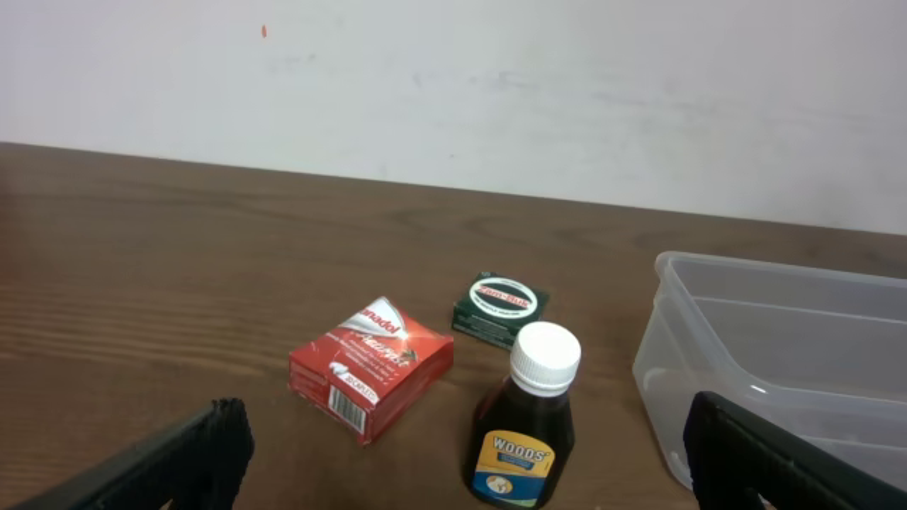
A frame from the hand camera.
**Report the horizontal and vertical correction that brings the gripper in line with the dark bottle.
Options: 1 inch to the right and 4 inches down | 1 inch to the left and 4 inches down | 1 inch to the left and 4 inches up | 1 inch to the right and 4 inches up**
1 inch to the right and 4 inches down

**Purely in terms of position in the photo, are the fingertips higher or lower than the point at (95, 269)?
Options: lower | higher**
lower

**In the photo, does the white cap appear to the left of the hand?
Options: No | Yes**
No

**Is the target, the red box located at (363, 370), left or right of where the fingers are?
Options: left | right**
left

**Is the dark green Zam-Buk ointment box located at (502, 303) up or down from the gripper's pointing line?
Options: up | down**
down

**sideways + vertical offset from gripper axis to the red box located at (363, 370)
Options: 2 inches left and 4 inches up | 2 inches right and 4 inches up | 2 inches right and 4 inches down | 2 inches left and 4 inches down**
2 inches left and 4 inches down

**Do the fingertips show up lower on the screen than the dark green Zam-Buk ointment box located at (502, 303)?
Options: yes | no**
yes

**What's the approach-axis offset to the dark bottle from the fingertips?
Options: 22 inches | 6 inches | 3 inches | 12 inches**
3 inches

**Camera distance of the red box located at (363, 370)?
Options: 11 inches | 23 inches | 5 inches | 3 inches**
11 inches

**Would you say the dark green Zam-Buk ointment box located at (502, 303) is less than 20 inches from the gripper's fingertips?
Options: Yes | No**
Yes

